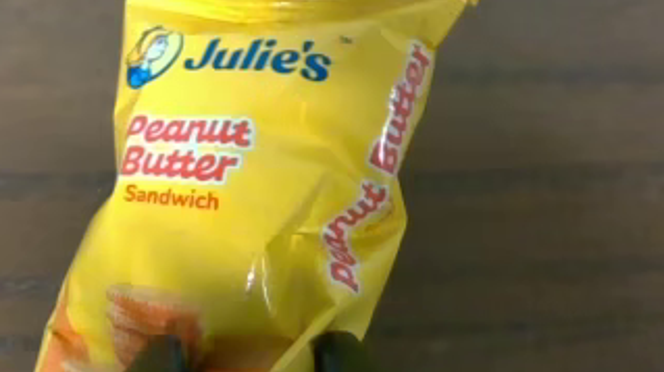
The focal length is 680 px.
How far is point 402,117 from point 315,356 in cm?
3.5

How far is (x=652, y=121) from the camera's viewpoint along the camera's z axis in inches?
5.50

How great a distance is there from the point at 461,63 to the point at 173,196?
7.5 cm

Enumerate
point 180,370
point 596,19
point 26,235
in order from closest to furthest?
point 180,370, point 26,235, point 596,19

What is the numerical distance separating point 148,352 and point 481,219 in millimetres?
69

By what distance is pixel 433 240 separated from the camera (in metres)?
0.128

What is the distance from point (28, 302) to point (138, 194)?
0.044 m

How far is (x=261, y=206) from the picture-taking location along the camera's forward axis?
0.087 m

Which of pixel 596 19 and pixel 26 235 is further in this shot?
pixel 596 19

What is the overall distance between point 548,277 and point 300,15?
6.5 cm

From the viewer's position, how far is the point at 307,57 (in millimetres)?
95

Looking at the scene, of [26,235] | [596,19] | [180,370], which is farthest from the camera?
[596,19]

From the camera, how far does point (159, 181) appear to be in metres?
0.091

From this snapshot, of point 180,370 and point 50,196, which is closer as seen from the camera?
point 180,370

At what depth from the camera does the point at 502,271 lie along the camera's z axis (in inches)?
5.02

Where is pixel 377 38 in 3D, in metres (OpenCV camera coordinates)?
(0.006, -0.022, 0.099)

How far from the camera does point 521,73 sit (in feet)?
0.464

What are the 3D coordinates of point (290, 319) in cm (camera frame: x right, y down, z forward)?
(-0.5, 1.6, 8.5)

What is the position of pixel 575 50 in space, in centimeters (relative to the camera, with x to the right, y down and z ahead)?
(4.9, -2.8, 14.4)

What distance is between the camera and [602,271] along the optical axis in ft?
0.423

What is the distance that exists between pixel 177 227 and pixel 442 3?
2.07 inches

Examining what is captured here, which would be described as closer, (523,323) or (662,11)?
(523,323)

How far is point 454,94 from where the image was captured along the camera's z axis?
0.456 ft
